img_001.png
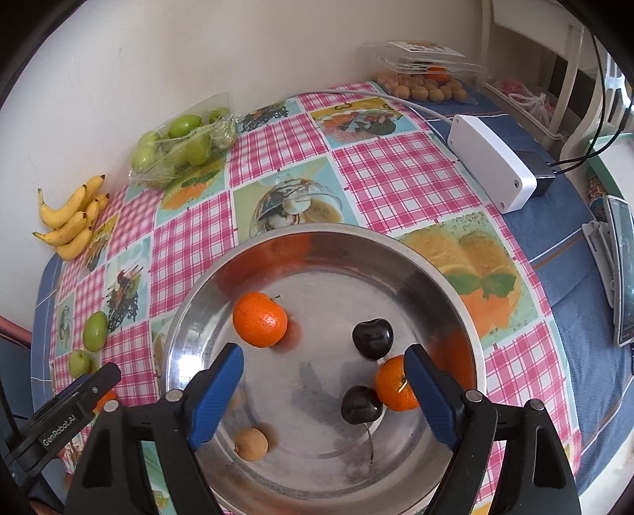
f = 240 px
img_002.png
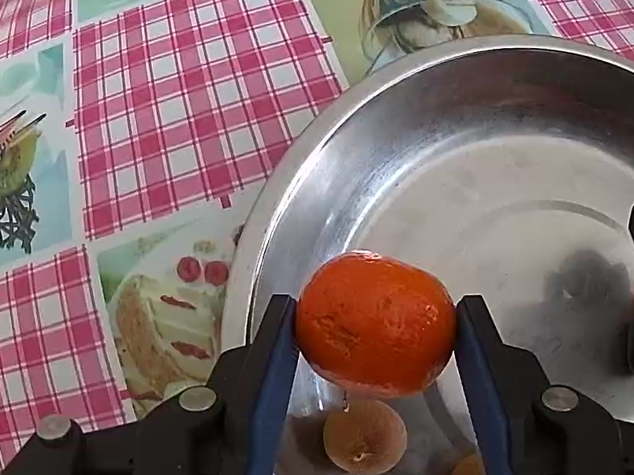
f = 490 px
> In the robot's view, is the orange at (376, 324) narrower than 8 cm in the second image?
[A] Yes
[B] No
[A] Yes
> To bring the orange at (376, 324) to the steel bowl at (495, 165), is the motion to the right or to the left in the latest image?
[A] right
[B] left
[A] right
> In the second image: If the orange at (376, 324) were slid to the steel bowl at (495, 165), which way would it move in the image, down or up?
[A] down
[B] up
[B] up
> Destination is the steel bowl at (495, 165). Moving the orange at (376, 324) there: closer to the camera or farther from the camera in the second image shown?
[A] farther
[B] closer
[A] farther
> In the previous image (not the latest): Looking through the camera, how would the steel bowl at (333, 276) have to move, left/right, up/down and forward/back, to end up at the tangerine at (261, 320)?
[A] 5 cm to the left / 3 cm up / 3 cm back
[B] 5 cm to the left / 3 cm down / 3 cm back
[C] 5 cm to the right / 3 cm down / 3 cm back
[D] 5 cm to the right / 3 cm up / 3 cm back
[B] 5 cm to the left / 3 cm down / 3 cm back
